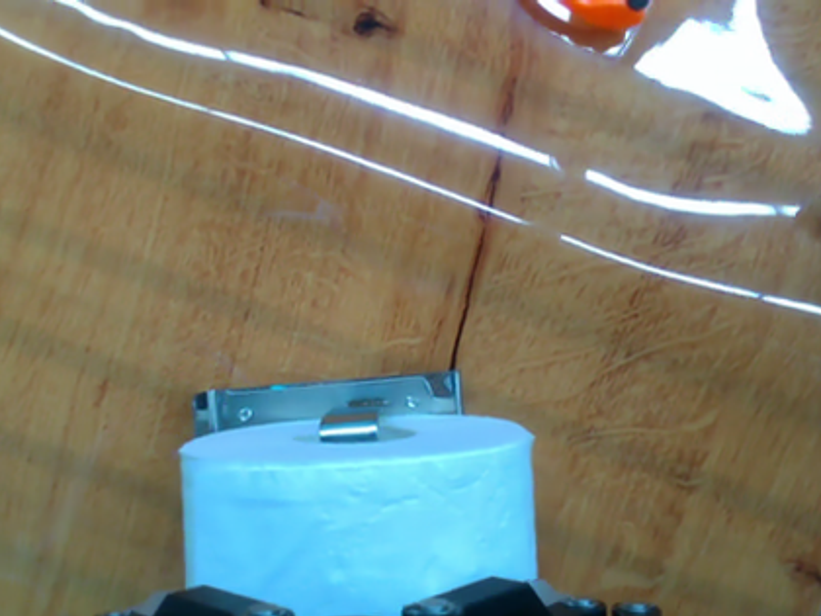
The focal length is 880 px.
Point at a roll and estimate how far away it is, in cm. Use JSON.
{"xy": [339, 528], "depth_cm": 22.6}
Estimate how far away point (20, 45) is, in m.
0.340
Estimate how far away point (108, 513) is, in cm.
34.2
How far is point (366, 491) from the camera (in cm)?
22.6
